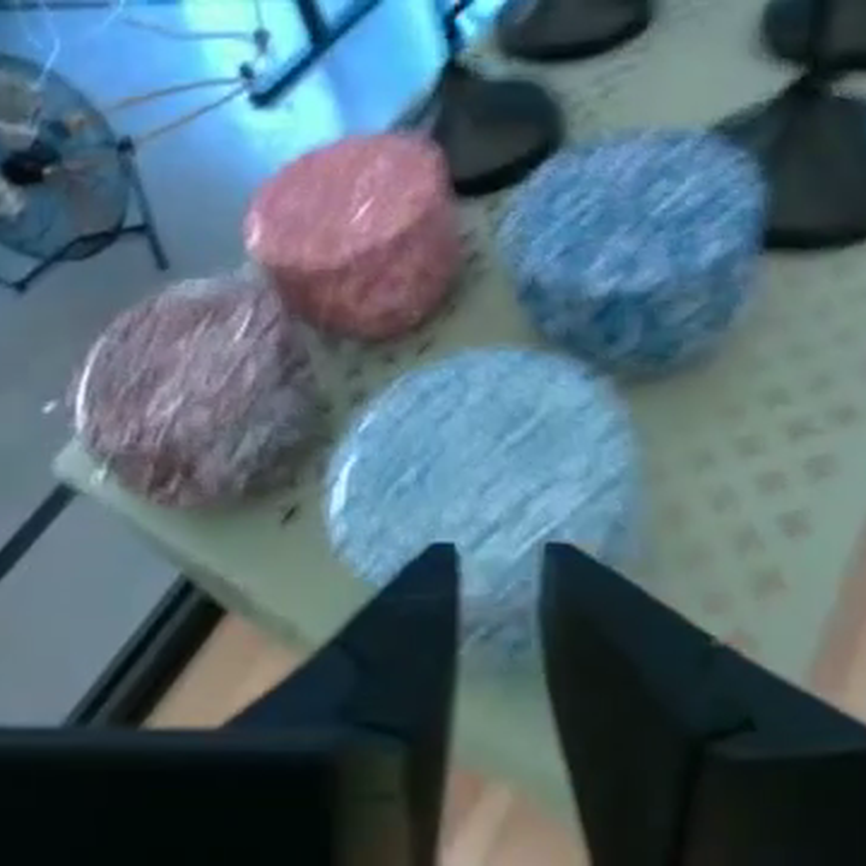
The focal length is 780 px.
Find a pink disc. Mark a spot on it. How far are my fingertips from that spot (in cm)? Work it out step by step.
Where the fingertips would meet: pixel (495, 577), depth ~ 11.0 cm
Pink disc: pixel (354, 241), depth ~ 20.9 cm
Forward = object depth - fingertip depth = 20.9 - 11.0 = 9.9 cm
Right of the fingertips ~ -2.9 cm
Down from the fingertips ~ -7.2 cm
Total distance = sqrt(forward**2 + right**2 + down**2) = sqrt(9.9**2 + (-2.9)**2 + (-7.2)**2) = 12.6 cm
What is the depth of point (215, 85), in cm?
284.1
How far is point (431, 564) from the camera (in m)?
0.10
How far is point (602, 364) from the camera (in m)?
0.20
